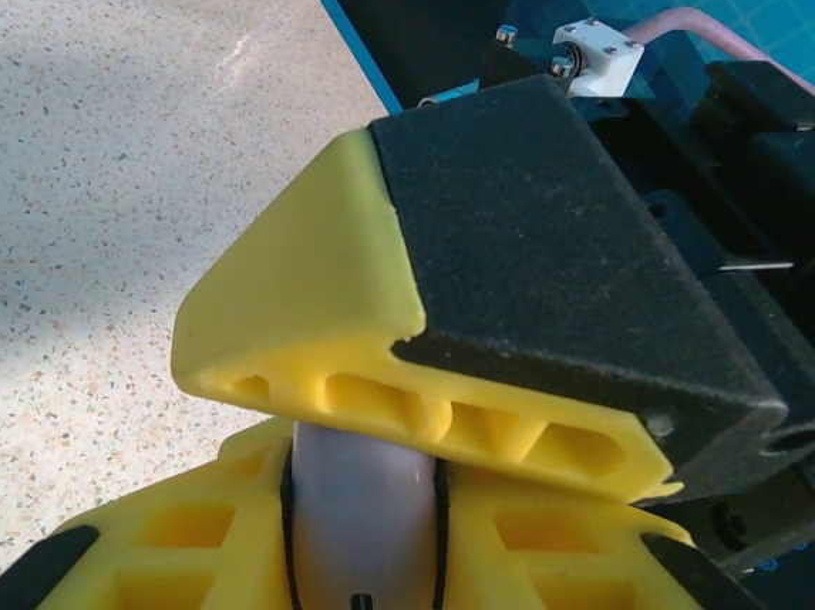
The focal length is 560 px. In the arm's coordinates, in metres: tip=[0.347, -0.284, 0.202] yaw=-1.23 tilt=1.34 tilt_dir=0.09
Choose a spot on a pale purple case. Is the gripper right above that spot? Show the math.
Pale purple case: pixel (360, 518)
Spot straight below the gripper: (367, 471)
Offset right in the picture ≈ -0.015 m
Offset up in the picture ≈ -0.015 m
Picture right, in the arm's axes = (cos(yaw), sin(yaw)) = (cos(-1.23), sin(-1.23)) = (0.334, -0.942)
Picture up, in the arm's axes = (-sin(yaw), cos(yaw)) = (0.942, 0.334)
Move = offset right * picture right + offset up * picture up = -0.015 * (0.334, -0.942) + (-0.015) * (0.942, 0.334) = (-0.019, 0.009) m
Target = tip + move = (0.347, -0.284) + (-0.019, 0.009) = (0.328, -0.275) m
Distance to move = sqrt((-0.019)^2 + 0.009^2) = 0.021 m
Lined up (within 0.02 m)? 0.021 >= 0.02, so no
